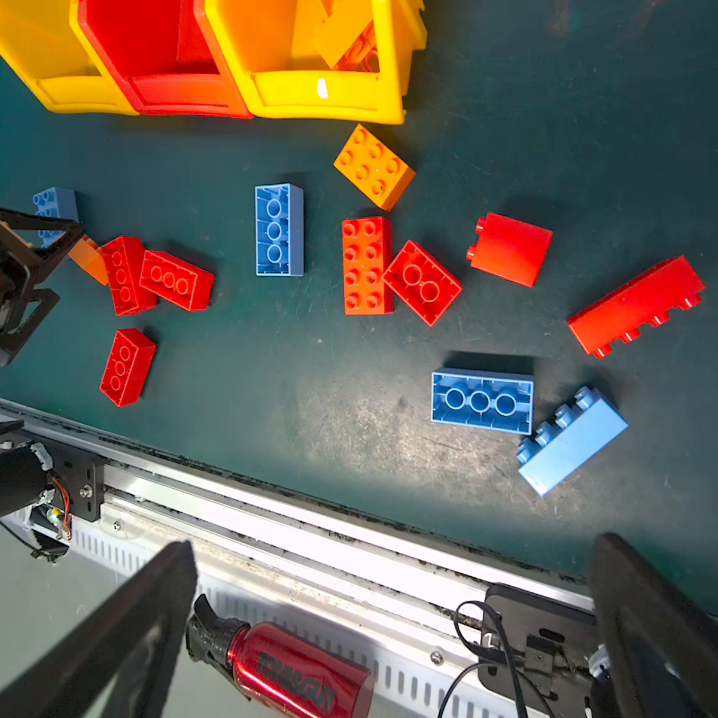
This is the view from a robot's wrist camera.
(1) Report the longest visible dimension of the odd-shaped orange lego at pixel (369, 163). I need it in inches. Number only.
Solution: 2.0
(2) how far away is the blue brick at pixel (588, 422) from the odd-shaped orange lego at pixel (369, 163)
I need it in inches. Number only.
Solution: 8.1
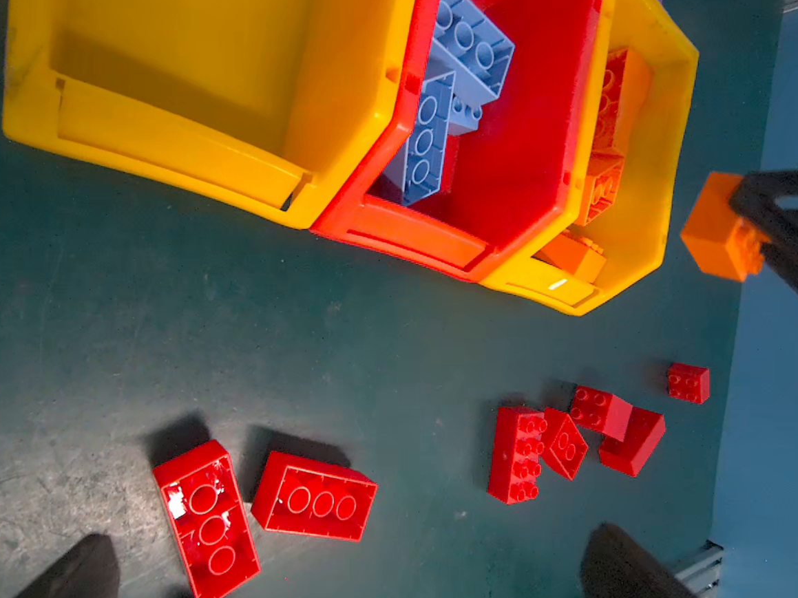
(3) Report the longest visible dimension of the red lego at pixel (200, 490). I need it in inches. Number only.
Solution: 2.7
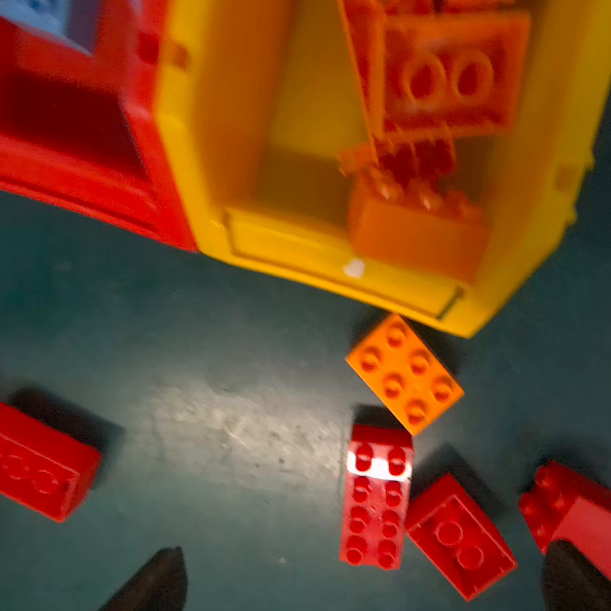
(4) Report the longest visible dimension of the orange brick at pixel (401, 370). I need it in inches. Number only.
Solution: 2.0
